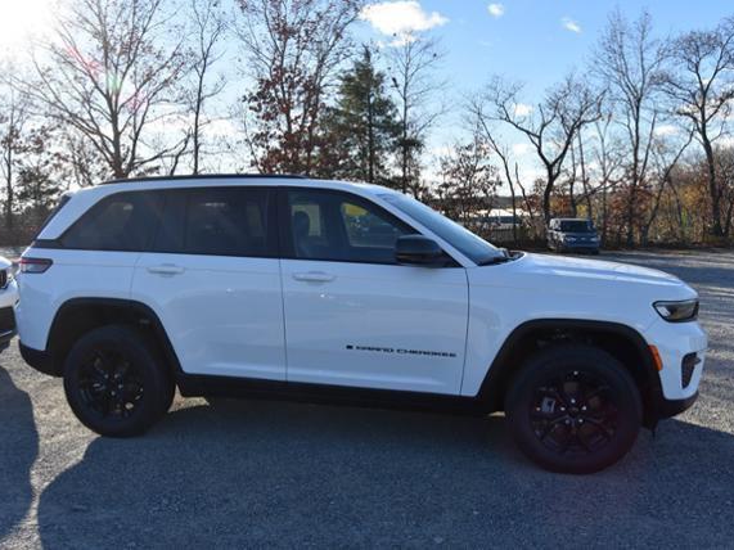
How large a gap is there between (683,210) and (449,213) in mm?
23432

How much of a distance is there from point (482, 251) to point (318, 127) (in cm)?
2659

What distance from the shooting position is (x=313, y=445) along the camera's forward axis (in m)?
4.39

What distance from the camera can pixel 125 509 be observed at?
345 cm

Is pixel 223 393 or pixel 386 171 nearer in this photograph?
pixel 223 393

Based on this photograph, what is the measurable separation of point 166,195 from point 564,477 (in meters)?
3.22

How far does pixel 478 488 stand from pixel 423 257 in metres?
1.38

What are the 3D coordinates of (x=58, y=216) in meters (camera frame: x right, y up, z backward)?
(-2.25, 0.43, -4.64)

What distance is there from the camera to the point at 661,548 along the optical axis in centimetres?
310

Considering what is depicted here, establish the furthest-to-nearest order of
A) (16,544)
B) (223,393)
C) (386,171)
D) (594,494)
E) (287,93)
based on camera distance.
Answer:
(386,171)
(287,93)
(223,393)
(594,494)
(16,544)

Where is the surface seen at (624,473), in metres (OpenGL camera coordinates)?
(1.56, -1.21, -3.97)

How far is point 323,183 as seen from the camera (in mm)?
4361

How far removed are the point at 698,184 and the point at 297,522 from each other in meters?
48.2

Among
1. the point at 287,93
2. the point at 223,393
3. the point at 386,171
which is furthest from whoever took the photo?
the point at 386,171

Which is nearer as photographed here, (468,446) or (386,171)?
(468,446)

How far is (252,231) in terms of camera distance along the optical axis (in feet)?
14.2

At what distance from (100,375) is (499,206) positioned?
3618 centimetres

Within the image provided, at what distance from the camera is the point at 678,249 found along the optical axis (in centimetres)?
3560

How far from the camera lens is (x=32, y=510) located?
3.43 meters

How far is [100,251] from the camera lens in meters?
4.50

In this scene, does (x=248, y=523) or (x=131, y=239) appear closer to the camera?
(x=248, y=523)

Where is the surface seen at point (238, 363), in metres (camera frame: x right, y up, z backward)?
(-0.86, -0.59, -4.29)

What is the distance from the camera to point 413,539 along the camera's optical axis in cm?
316
